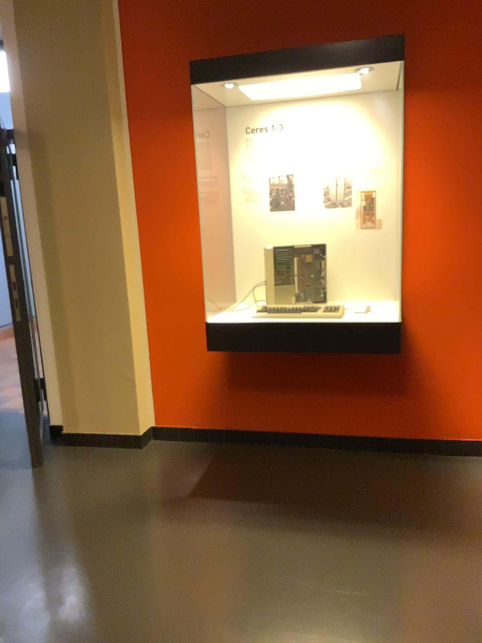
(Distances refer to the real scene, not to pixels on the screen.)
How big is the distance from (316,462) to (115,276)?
5.24 feet

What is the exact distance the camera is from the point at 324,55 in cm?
233

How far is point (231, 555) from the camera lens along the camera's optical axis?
223 cm

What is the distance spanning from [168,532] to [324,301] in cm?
127

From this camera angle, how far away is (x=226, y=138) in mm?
3006

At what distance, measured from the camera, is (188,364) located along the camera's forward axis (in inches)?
132

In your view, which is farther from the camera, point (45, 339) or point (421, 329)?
point (45, 339)

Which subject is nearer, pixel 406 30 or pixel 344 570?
pixel 344 570

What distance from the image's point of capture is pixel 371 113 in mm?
2691

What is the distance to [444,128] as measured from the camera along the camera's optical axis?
2748 mm

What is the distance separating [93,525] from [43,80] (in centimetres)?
244

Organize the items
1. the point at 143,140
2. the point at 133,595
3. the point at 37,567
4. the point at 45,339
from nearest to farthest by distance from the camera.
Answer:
the point at 133,595 → the point at 37,567 → the point at 143,140 → the point at 45,339

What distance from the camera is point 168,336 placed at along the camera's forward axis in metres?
3.33

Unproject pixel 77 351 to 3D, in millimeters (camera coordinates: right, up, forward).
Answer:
(-1018, -234, 3363)

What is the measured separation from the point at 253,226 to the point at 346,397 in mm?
1132

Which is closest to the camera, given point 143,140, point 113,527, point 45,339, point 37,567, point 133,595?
point 133,595

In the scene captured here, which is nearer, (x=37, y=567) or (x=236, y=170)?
(x=37, y=567)

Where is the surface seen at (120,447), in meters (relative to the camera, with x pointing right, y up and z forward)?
(-0.76, -0.84, 3.38)

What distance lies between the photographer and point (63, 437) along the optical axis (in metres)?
3.54

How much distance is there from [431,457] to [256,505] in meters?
1.07

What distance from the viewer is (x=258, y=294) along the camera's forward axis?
9.96 feet

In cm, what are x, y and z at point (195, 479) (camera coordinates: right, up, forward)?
(-24, -89, 290)

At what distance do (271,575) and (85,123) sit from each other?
2.53 m
